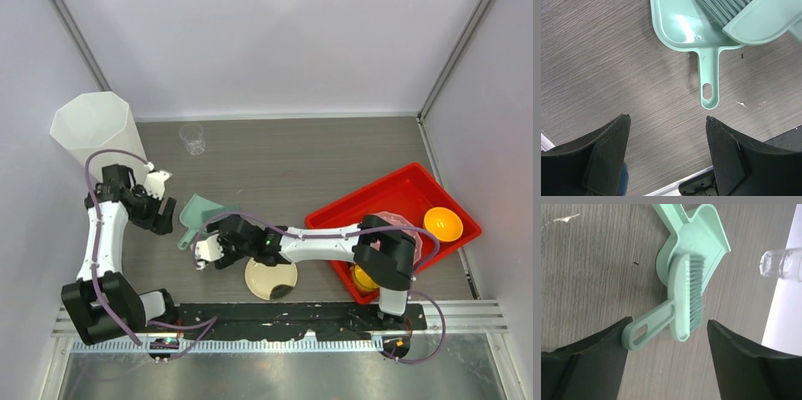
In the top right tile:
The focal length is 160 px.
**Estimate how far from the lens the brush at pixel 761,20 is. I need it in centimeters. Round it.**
18 centimeters from the camera.

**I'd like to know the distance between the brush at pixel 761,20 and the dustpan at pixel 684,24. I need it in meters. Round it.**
Straight line: 0.10 meters.

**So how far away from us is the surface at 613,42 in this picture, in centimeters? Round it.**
Looks like 22 centimeters.

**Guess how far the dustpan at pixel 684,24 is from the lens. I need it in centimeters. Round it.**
It's roughly 22 centimeters from the lens.

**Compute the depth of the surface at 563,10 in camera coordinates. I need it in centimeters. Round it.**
Approximately 20 centimeters.

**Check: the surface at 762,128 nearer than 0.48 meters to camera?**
yes

